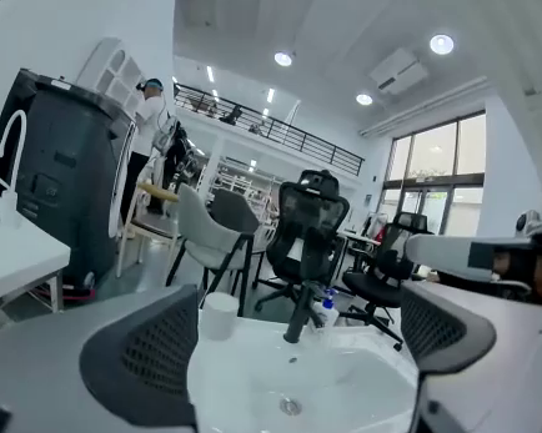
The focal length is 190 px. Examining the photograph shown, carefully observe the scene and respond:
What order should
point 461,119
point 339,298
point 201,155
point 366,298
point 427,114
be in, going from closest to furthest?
point 366,298
point 339,298
point 461,119
point 427,114
point 201,155

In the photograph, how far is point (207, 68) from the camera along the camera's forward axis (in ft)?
18.050

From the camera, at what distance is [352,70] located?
4.140 metres

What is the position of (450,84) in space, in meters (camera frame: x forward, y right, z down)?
(2.613, 4.225, -3.103)

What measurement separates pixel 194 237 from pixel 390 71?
219.80 inches

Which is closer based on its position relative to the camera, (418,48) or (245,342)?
(245,342)

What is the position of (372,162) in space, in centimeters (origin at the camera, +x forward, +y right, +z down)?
(563.6, 343.7, -178.8)

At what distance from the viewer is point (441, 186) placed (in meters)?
3.368

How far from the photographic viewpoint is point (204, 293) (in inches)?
55.96

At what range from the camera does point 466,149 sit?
2.756 metres

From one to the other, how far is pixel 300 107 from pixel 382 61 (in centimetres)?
314.6

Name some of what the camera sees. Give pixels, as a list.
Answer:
- basin (297,396)

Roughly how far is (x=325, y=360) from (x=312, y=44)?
628.4 cm

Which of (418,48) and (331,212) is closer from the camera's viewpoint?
(331,212)

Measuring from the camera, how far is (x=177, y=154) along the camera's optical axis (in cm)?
282.0

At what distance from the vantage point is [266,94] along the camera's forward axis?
19.515ft

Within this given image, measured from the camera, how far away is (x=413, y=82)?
325.1 cm

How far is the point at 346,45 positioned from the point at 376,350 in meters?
5.975
